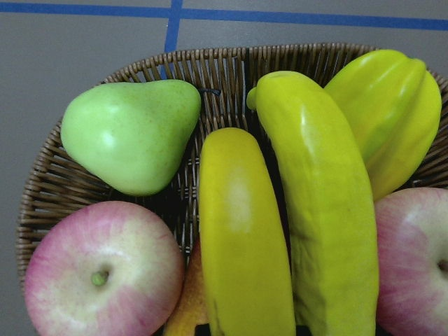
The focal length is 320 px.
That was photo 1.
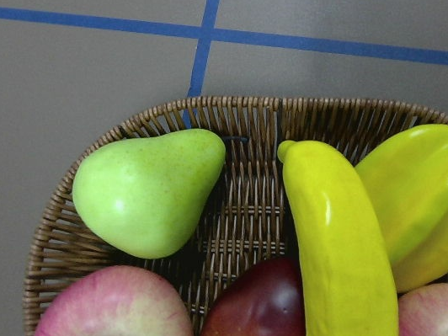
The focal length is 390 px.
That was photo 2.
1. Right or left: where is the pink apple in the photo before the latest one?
Left.
